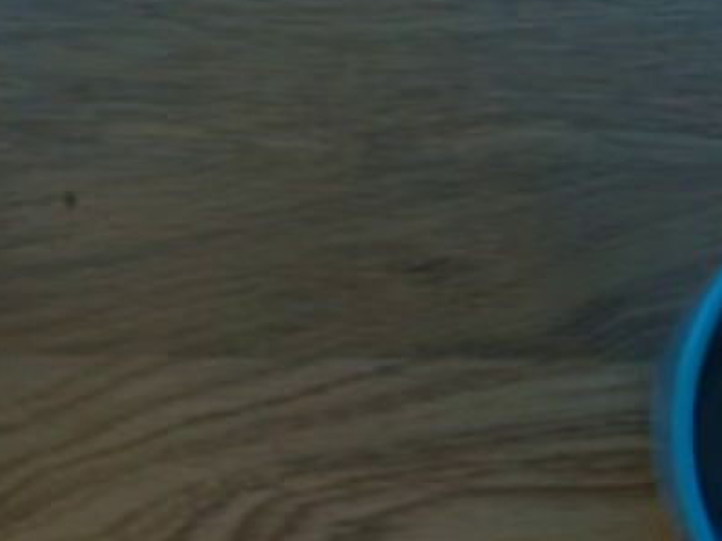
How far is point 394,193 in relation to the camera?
0.926 ft

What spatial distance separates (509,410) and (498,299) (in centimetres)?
2.8

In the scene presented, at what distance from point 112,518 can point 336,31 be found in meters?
0.136

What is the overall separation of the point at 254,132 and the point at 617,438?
0.121 metres

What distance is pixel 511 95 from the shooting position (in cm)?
28.3

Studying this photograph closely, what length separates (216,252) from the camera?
0.283 m

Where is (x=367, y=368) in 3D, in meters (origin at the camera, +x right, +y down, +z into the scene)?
(0.002, 0.025, 0.277)

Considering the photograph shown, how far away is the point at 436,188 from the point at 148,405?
91 mm

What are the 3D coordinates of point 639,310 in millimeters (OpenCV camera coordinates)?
(70, 10, 274)

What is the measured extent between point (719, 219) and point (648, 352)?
3.9 cm

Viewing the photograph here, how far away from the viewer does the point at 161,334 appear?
0.282 meters

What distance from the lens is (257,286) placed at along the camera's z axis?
282 mm

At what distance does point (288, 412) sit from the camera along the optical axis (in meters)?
0.277

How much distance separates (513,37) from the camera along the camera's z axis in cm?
28.5

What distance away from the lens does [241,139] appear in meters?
0.287

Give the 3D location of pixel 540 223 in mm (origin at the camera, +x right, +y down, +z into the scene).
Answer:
(46, -12, 279)

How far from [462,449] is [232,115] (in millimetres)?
105

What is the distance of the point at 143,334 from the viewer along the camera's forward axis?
0.282 meters
